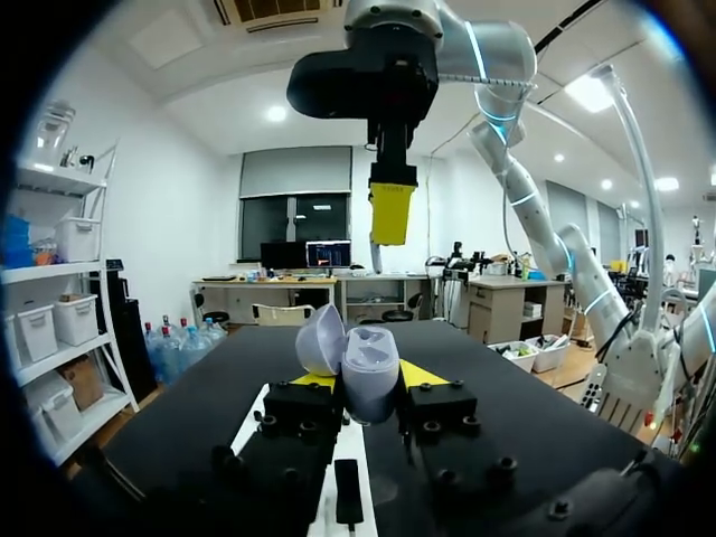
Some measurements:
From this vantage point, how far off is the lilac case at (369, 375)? 0.08 m
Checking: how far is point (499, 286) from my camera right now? 1.59 m
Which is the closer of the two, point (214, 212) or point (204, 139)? Point (204, 139)
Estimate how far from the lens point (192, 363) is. 1.22 m
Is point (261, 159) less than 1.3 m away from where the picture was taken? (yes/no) No
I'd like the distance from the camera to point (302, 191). 2.80 m
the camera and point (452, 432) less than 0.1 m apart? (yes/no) Yes
